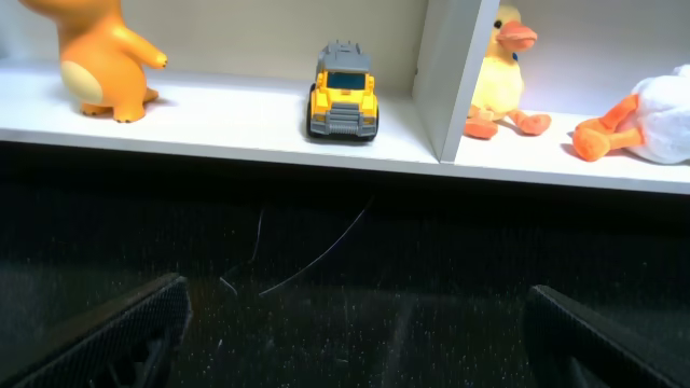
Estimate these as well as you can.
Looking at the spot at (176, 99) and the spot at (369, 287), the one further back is the spot at (176, 99).
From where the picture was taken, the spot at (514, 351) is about 25.4 cm away.
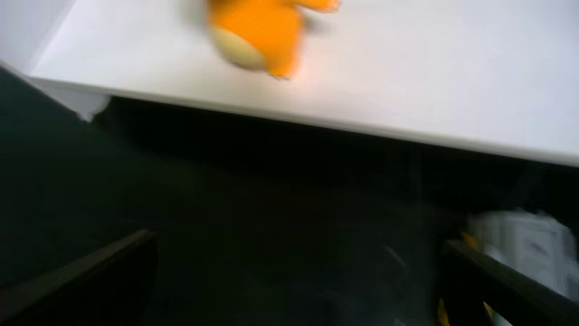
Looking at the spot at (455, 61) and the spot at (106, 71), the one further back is the spot at (106, 71).
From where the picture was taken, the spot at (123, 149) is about 33.5 cm away.
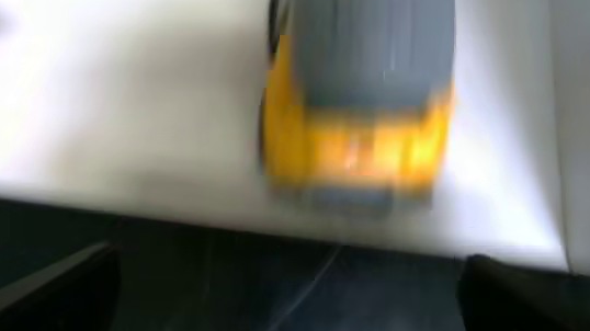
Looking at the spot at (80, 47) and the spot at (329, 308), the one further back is the spot at (80, 47).
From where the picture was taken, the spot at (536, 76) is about 14.8 cm away.
